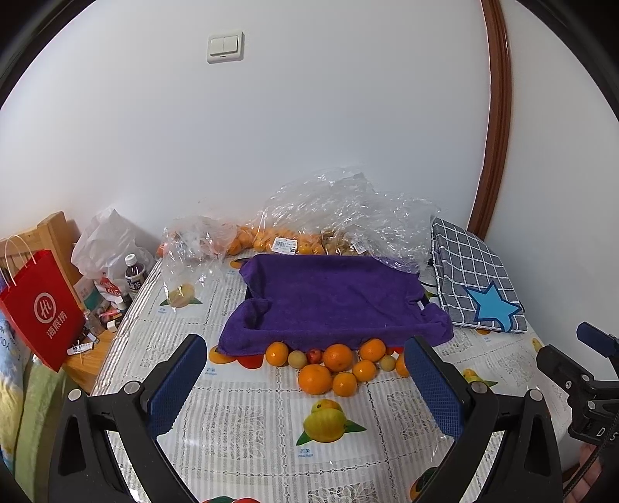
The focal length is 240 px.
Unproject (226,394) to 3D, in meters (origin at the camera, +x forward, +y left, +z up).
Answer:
(0.274, 0.106, -0.169)

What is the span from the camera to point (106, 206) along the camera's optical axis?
1.767ft

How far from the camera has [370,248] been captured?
0.517 metres

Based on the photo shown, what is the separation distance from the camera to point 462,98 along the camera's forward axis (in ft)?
1.473

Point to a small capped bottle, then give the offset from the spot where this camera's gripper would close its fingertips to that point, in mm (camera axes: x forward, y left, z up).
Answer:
(134, 272), offset (334, 411, 24)

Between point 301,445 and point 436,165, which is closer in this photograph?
point 301,445

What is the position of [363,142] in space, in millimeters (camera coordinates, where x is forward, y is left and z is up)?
(538, -149, 323)

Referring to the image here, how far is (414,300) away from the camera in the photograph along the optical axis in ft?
1.383

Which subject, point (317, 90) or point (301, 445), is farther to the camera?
point (317, 90)

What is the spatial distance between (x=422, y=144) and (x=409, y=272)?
37.6 centimetres

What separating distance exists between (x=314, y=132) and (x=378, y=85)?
8.52 inches

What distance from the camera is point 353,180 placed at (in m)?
0.579

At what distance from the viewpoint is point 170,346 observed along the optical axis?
0.325 m

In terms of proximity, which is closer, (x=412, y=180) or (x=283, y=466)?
(x=283, y=466)

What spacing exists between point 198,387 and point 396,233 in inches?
19.63

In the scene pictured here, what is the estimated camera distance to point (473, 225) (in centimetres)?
66.7

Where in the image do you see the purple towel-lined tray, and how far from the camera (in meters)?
[332,298], 0.443 meters

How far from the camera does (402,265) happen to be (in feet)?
1.582

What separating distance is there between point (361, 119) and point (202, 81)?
0.409 meters
